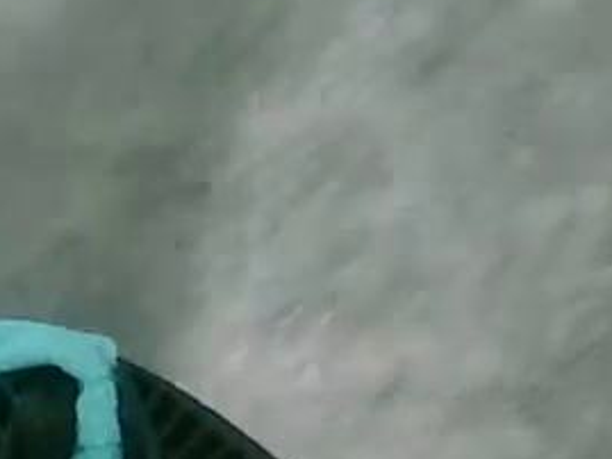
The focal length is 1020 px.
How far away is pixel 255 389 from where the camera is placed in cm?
21.0

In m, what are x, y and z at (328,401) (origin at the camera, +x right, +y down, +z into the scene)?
(0.004, 0.035, 0.211)

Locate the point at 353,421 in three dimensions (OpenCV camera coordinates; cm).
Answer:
(1.0, 3.9, 21.2)

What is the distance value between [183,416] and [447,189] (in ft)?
0.305

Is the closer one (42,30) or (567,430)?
(42,30)

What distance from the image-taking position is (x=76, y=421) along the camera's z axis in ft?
0.412

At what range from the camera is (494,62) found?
7.62 inches

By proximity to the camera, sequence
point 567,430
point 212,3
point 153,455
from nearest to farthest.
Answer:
point 153,455 → point 212,3 → point 567,430

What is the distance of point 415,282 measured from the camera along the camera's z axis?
0.672 ft

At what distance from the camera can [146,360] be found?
0.208m

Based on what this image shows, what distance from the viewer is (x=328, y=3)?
0.190m

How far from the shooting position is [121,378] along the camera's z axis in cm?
13.2

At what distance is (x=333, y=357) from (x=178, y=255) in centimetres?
3.7

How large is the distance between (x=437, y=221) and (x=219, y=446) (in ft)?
0.315

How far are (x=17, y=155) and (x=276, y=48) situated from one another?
0.055 meters

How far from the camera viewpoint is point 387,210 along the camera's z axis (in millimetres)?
201

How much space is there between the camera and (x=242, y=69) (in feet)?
0.633

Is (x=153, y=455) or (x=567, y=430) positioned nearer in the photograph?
(x=153, y=455)

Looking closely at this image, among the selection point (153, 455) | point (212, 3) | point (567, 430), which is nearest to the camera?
point (153, 455)

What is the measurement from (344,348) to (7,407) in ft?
0.321

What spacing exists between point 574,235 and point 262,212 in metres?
0.059

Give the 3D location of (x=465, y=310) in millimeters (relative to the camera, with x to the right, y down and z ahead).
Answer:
(31, 16, 206)
